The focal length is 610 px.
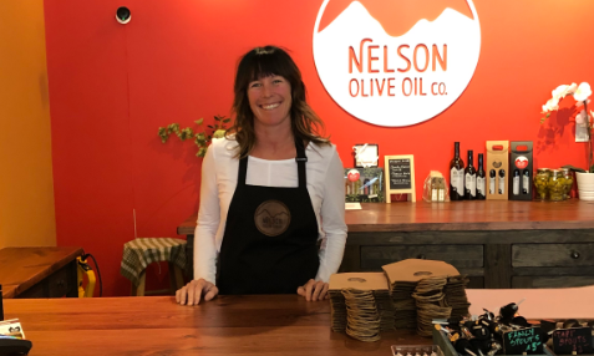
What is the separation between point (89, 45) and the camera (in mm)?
3905

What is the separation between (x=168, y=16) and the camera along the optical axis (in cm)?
389

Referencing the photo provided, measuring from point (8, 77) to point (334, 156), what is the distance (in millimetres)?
2136

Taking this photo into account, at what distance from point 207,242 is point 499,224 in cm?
163

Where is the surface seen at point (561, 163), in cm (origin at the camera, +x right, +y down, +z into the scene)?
(169, -9, 392)

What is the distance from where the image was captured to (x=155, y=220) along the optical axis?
158 inches

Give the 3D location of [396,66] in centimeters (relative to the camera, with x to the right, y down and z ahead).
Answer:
(63, -71, 387)

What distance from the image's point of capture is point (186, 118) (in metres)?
3.96

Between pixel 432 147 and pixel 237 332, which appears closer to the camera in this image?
pixel 237 332

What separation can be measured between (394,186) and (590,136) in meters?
1.25

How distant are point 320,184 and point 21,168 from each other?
213cm

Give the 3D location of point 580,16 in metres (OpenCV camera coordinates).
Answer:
(1.77, -1.01, 3.81)

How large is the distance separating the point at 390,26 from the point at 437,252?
1507 mm

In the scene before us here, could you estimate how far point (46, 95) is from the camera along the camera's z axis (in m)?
3.89

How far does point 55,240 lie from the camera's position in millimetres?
4028

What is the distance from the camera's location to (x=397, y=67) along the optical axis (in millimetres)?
3875

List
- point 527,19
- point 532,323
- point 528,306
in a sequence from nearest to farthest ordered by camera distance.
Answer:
point 532,323 < point 528,306 < point 527,19

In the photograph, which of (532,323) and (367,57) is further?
(367,57)

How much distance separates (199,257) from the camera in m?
2.22

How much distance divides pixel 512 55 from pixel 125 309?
299cm

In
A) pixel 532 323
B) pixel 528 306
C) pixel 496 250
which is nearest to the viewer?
pixel 532 323

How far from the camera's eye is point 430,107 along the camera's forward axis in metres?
3.90

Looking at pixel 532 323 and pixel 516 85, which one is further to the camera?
pixel 516 85
